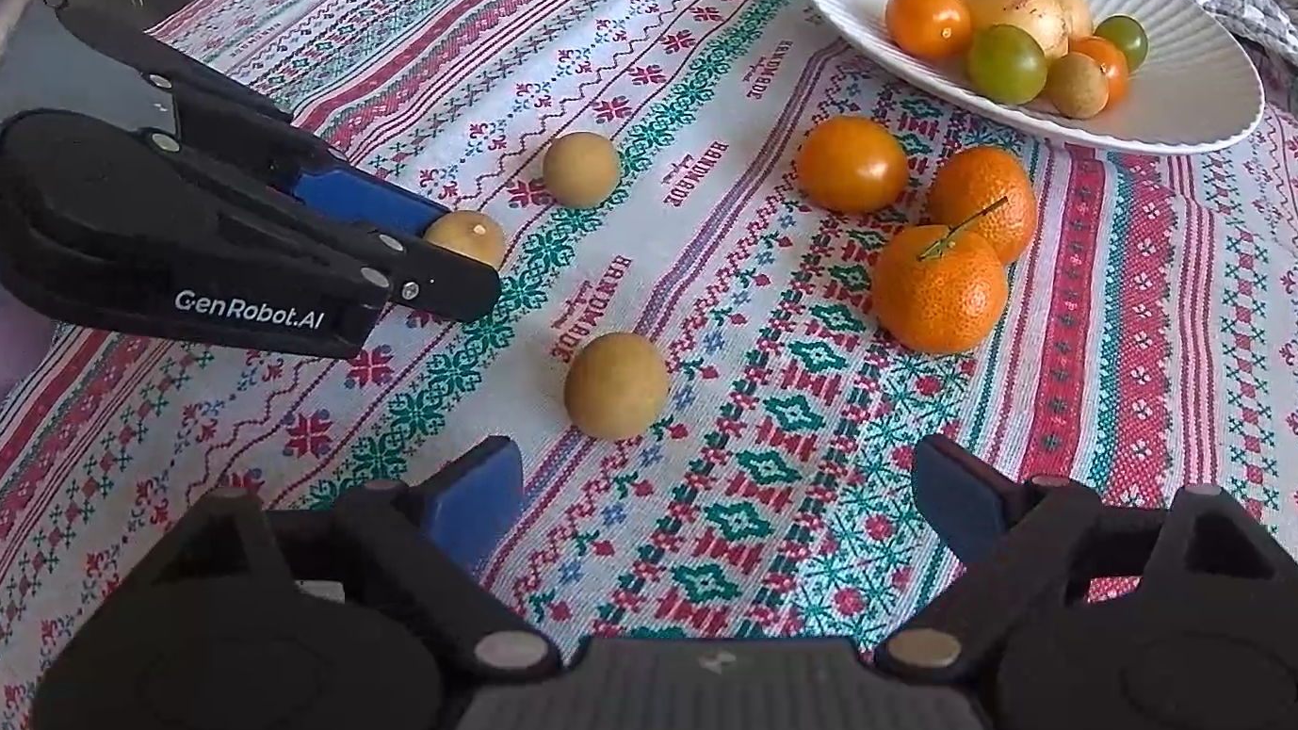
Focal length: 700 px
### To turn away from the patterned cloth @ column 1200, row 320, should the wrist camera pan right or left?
left

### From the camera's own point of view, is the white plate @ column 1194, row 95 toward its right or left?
right

